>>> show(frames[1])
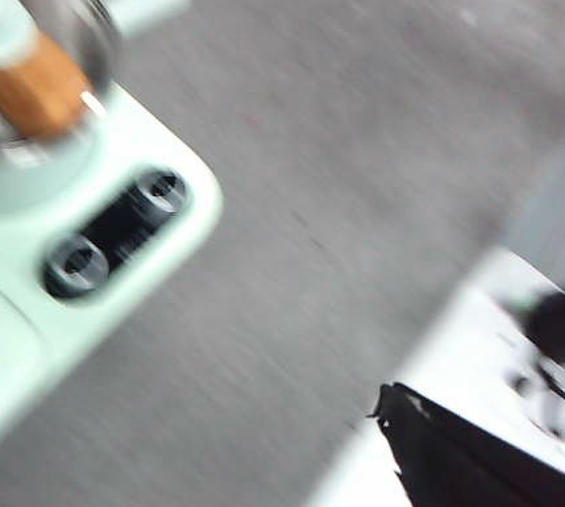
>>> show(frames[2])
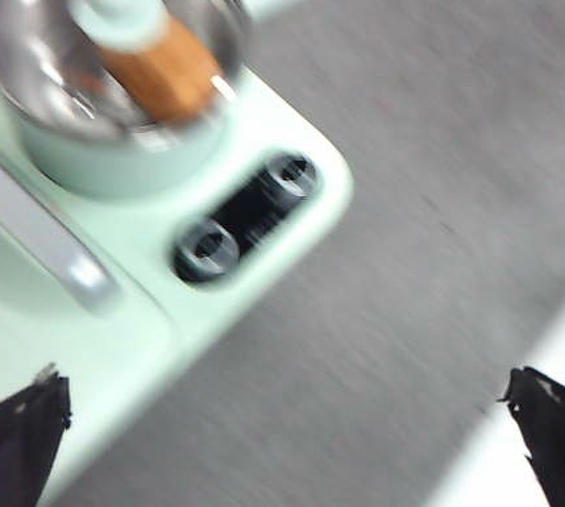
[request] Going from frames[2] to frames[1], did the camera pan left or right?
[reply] Right
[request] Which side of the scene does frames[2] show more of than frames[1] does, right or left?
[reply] Left
